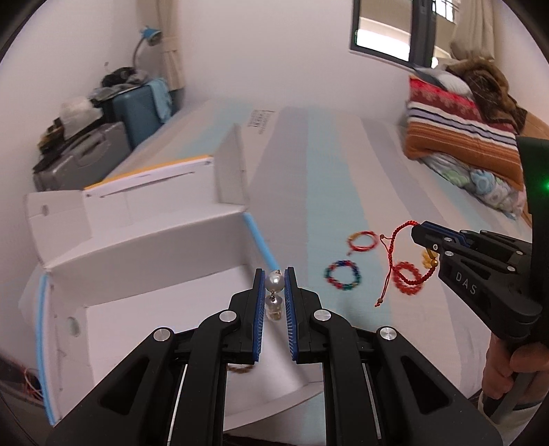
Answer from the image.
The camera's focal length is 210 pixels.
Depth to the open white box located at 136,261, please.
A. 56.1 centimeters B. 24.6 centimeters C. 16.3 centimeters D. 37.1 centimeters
B
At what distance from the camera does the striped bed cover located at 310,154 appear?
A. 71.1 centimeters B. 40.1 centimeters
A
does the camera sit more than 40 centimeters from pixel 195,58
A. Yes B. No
A
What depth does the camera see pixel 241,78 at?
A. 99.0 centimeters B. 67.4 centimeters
A
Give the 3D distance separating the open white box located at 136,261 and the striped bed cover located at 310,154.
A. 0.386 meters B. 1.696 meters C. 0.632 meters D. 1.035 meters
C
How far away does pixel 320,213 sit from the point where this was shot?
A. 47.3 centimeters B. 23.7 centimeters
A
